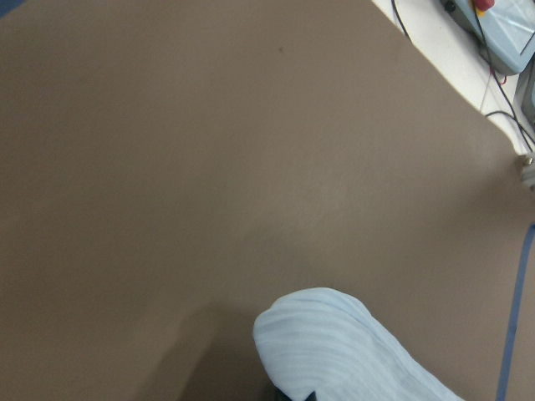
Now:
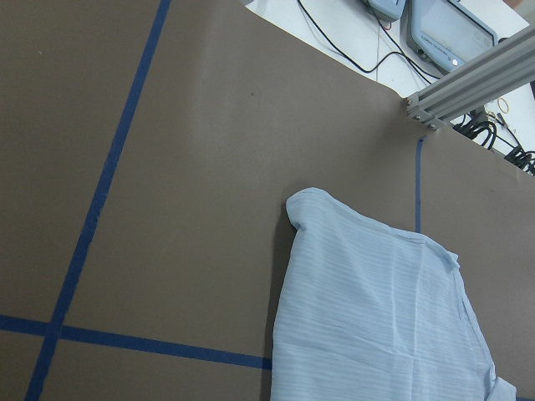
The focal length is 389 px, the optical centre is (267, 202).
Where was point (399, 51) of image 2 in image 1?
[510, 113]
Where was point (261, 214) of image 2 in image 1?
[213, 248]
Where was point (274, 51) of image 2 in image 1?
[338, 10]
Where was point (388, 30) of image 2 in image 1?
[502, 84]
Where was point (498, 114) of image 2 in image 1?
out of view
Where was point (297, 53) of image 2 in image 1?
[373, 29]
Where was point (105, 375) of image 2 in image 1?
out of view
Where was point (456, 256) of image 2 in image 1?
out of view
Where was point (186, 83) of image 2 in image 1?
out of view
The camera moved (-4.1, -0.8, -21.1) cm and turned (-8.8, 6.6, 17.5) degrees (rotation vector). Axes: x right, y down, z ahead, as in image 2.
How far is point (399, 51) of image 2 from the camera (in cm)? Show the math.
In image 1: (510, 113)
Lens distortion: small
Corrected for the turn = (510, 113) rotated by (8.8, -6.6, -17.5) degrees = (419, -8)
Disparity in y = -8 - 51 = -59 px
Pixels from centre = -8 - 202 = -210 px
Depth = (focal length * move down - pixels from centre * move ahead) / disparity = (389 * (-0.8) - (-210) * (-21.1)) / (-59) = (-311.2 - 4431) / (-59) = -4742.2 / (-59) = 80.4 cm
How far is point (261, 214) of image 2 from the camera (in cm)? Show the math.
In image 1: (213, 248)
Lens distortion: small
Corrected for the turn = (213, 248) rotated by (8.8, -6.6, -17.5) degrees = (175, 210)
Disparity in x = 175 - 261 = -86 px
Pixels from centre = 175 - 267 = -92 px
Depth = (focal length * move right - pixels from centre * move ahead) / disparity = (389 * (-4.1) - (-92) * (-21.1)) / (-86) = (-1594.9 - 1941.2) / (-86) = -3536.1 / (-86) = 41.1 cm
